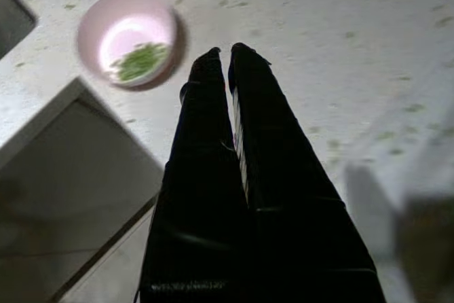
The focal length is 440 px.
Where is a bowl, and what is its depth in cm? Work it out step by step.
Pixel: (125, 39)
Opposite edges: (79, 23), (171, 49)
Span in the image = sqrt((171 - 79)^2 + (49 - 23)^2) = 96 px
True span: about 11.4 cm
Distance = focal length * true span / span in the image = 440 * 11.4 / 96 = 52.2 cm
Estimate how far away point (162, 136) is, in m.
0.499
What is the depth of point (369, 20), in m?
0.500
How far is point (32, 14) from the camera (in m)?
0.589
